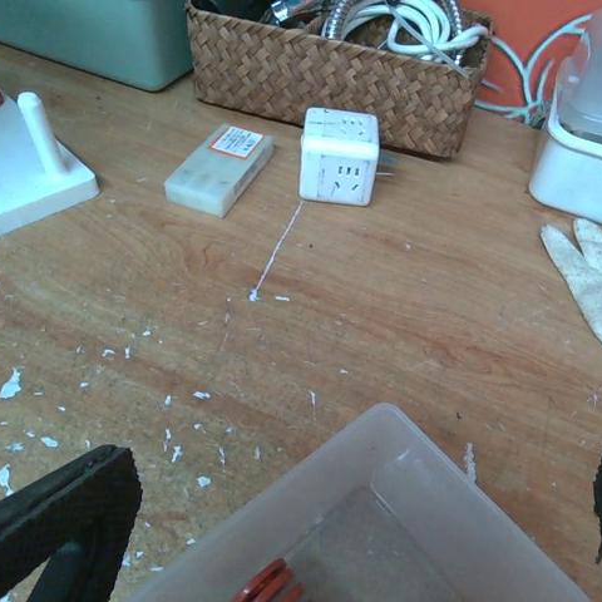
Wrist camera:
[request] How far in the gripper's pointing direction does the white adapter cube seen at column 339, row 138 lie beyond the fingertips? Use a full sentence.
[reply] Ignoring sideways offset, the white adapter cube seen at column 339, row 138 is ahead of the fingertips along the gripper's pointing direction by 304 mm.
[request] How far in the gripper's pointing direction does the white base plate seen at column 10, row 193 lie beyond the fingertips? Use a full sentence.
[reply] Ignoring sideways offset, the white base plate seen at column 10, row 193 is ahead of the fingertips along the gripper's pointing direction by 255 mm.
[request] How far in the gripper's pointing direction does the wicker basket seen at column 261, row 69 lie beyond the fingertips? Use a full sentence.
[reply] Ignoring sideways offset, the wicker basket seen at column 261, row 69 is ahead of the fingertips along the gripper's pointing direction by 397 mm.
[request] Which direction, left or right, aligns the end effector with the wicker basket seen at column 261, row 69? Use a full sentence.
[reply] For alignment with the wicker basket seen at column 261, row 69, the direction of travel is left.
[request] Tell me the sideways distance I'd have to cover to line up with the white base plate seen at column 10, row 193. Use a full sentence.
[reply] Centering the tool tip on the white base plate seen at column 10, row 193 calls for a sideways translation of 249 mm to the left.
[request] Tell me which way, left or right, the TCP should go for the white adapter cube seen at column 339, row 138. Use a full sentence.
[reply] With respect to the fingers, the white adapter cube seen at column 339, row 138 is located on the left.
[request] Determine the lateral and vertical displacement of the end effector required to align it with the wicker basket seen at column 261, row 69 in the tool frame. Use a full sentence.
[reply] To line the gripper up with the wicker basket seen at column 261, row 69 in its own frame, it should move 97 mm to the left and 60 mm up.
